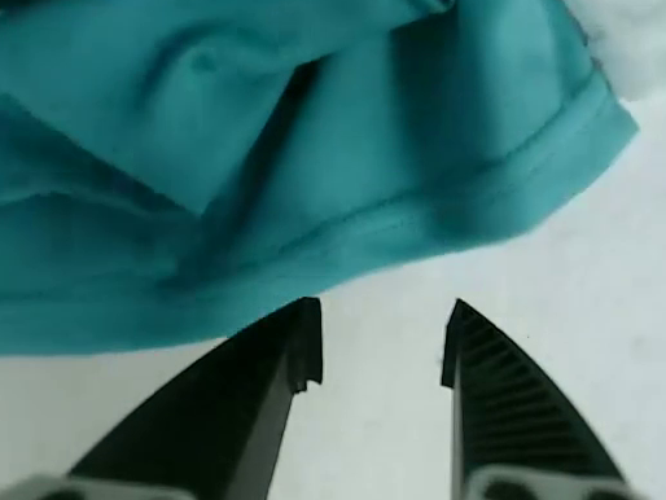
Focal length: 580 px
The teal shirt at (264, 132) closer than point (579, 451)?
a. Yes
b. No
b.
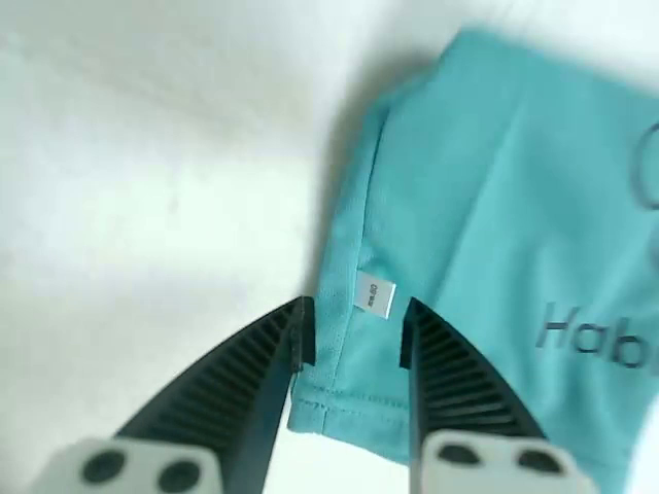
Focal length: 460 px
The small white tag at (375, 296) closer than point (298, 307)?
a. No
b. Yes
a.
